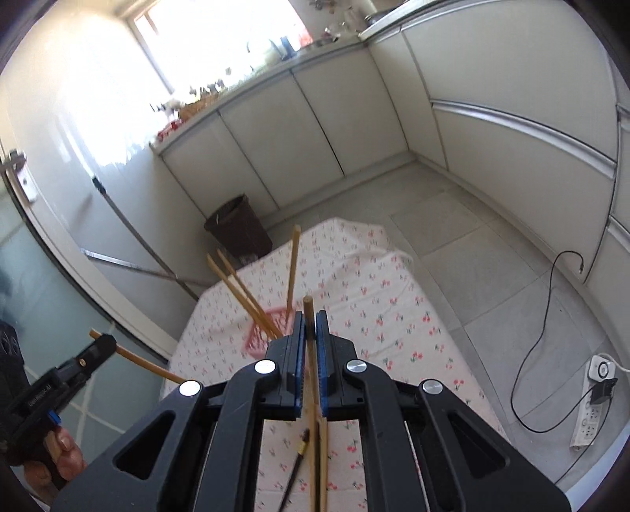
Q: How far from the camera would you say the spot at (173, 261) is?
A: 36.2in from the camera.
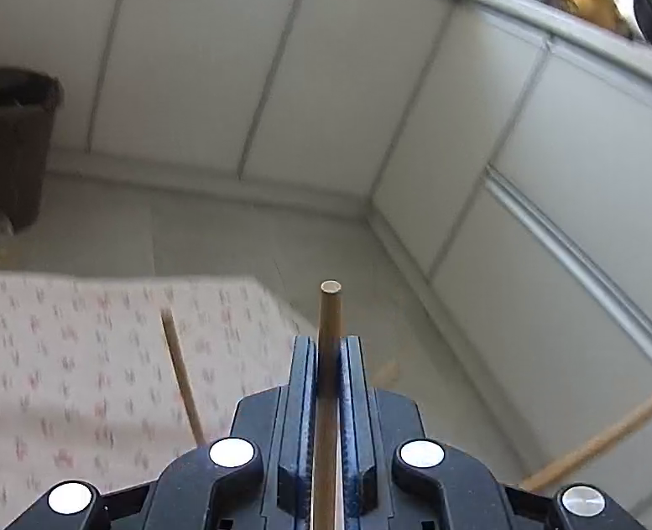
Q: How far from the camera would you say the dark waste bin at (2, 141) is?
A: 31.7in from the camera.
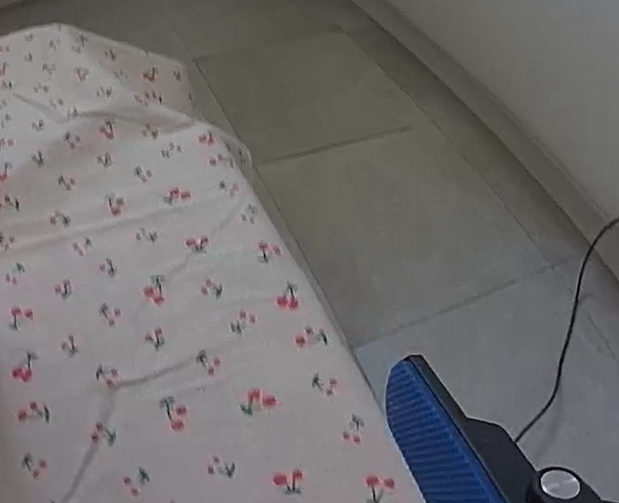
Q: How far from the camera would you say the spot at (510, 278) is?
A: 26.9in from the camera.
